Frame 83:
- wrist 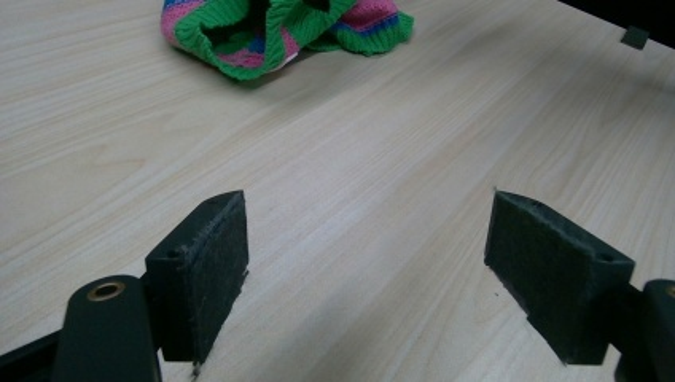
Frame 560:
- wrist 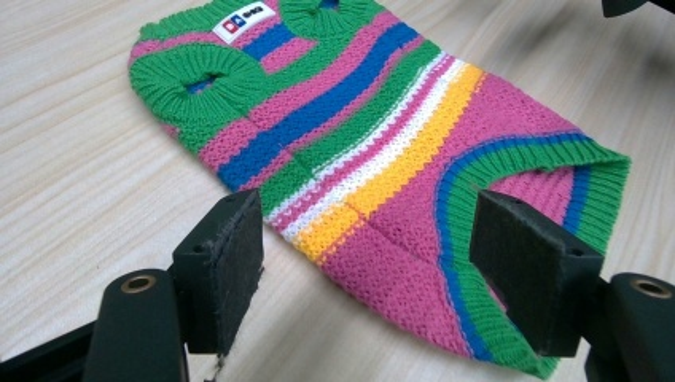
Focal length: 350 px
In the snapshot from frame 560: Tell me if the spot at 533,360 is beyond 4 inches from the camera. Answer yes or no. yes
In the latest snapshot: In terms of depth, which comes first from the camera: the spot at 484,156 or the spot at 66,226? the spot at 66,226
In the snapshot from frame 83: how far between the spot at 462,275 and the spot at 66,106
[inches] 9.1 inches
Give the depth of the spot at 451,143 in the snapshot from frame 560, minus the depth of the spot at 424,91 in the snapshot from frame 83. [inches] -2.3 inches
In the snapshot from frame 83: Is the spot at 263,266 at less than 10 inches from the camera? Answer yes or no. yes
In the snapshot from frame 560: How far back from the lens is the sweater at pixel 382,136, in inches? 7.3 inches
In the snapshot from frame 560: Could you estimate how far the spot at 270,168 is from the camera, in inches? 6.5 inches
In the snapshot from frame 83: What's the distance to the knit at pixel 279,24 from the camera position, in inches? 7.9 inches
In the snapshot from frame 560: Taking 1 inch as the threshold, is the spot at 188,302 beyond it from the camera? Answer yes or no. yes
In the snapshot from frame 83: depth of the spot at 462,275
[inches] 6.3 inches
